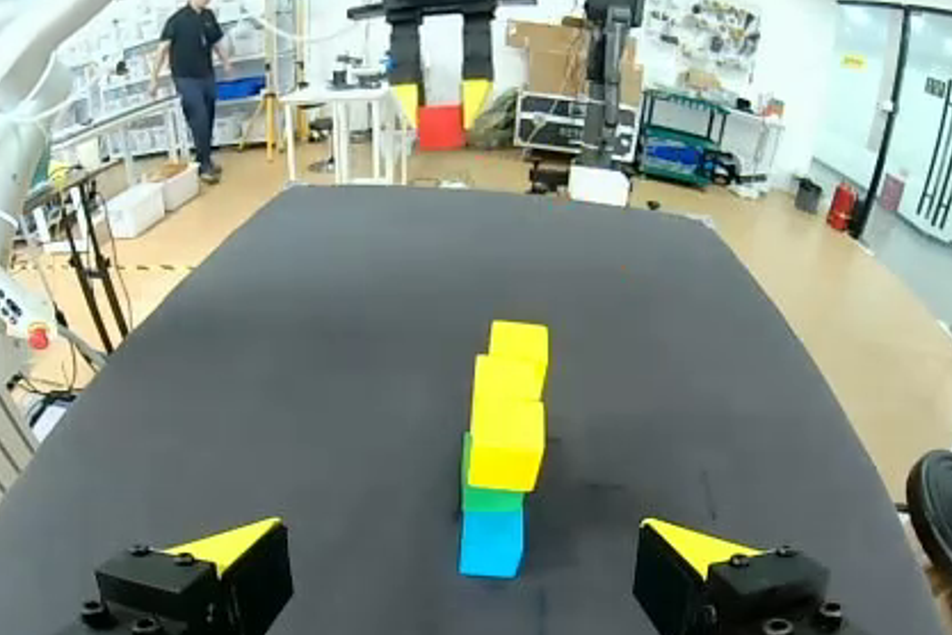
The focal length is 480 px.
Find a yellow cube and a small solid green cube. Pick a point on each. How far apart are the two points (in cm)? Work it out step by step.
Yellow cube: at (507, 430), depth ≈ 20.4 cm
Small solid green cube: at (473, 499), depth ≈ 23.4 cm
Offset across the image ≈ 4.2 cm
Depth offset = 23.4 − 20.4 = 3.0 cm
Distance = √(offset across the image² + depth offset²) = √(4.2² + 3.0²) = 5.2 cm
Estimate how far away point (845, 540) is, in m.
0.248
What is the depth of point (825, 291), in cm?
230.6
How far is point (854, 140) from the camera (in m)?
3.155
